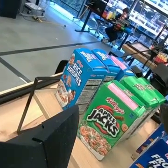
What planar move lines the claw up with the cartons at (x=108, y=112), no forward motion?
Left: 0.5 cm, then down: 6.9 cm.
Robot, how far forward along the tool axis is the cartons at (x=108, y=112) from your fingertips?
11.9 cm.
